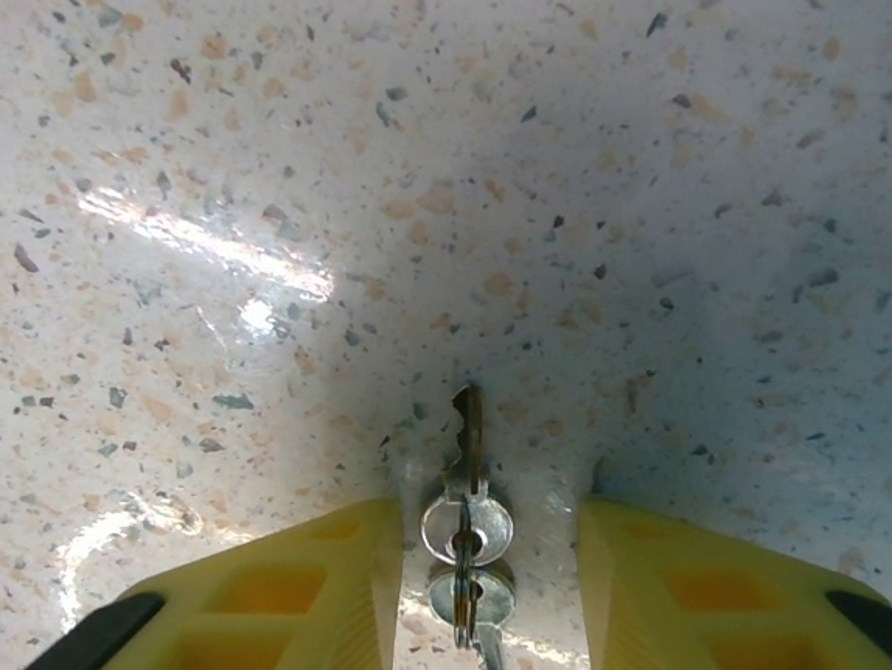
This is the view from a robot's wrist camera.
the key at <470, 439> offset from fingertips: left 0.3 cm, up 1.6 cm, forward 0.2 cm
